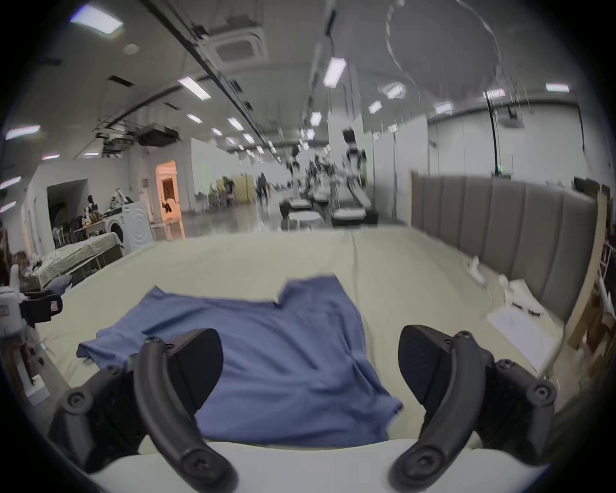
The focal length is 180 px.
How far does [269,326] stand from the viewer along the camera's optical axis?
347 mm

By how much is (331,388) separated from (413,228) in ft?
3.758

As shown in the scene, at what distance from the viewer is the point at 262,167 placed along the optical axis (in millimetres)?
7522

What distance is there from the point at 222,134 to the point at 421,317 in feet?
30.633

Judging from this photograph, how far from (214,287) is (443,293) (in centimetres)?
68.2

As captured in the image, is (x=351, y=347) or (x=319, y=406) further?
(x=351, y=347)

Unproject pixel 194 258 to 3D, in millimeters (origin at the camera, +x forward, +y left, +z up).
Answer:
(755, 532, -54)

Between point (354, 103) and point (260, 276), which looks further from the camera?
point (354, 103)

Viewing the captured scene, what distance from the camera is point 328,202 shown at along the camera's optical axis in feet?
16.904

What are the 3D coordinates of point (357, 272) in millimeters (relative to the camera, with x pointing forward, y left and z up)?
(583, -163, -83)

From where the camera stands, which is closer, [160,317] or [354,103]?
[160,317]

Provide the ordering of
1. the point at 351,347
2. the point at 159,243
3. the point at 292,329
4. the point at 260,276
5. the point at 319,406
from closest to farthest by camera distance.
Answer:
the point at 319,406 < the point at 351,347 < the point at 292,329 < the point at 260,276 < the point at 159,243

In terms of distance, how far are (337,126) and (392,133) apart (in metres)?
3.166

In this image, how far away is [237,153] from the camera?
23.755ft

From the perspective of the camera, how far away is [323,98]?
577.3 cm

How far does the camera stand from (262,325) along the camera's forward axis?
13.84 inches

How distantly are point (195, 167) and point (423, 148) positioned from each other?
24.773ft

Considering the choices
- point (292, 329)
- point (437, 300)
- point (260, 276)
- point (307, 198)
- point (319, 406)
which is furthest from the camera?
point (307, 198)

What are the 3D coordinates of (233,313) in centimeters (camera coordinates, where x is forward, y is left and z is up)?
(38.6, 17.4, -15.5)

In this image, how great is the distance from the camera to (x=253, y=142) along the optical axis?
730.9 cm

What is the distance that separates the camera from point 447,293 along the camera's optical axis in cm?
41.0

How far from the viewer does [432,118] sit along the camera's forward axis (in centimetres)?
587.4

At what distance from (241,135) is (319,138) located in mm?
3672
